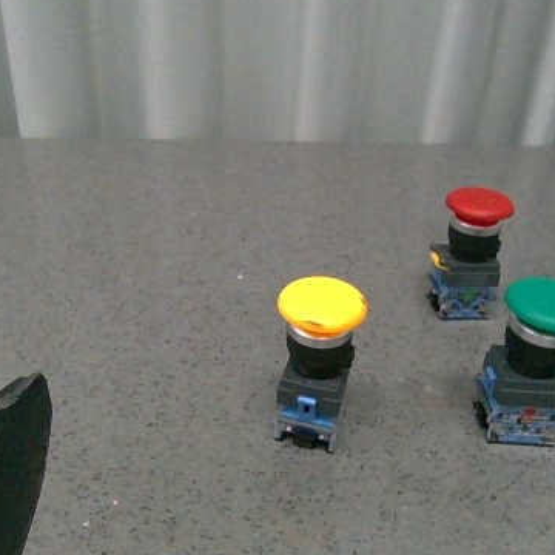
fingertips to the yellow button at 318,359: 164 mm
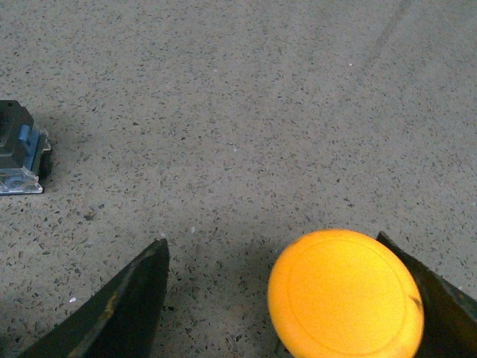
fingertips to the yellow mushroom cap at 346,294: 35 mm
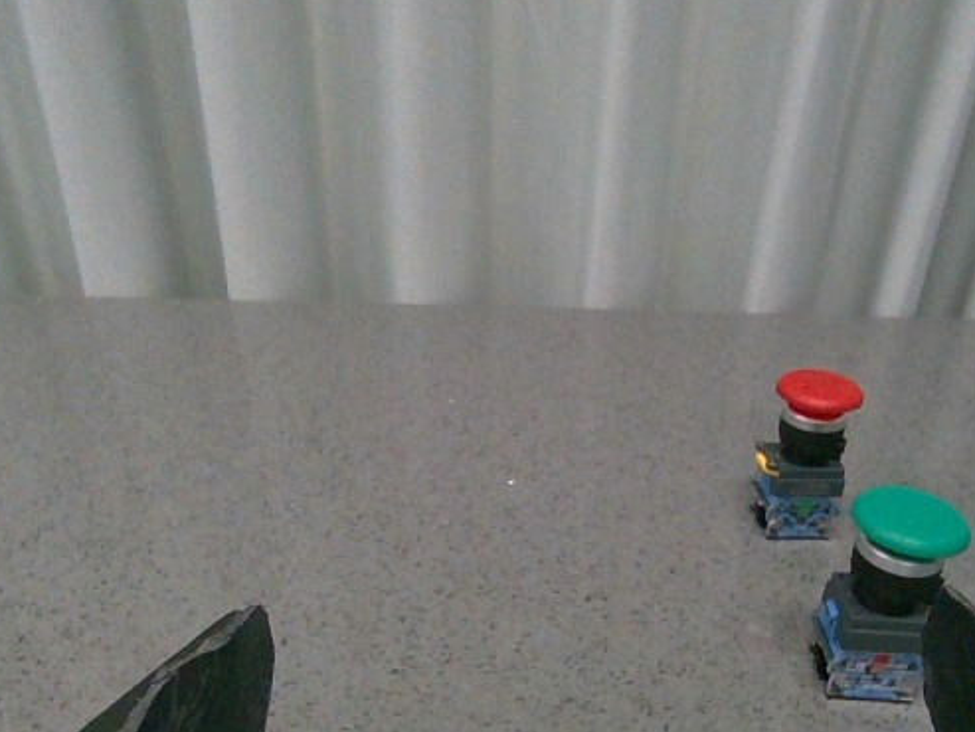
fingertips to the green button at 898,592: 199 mm
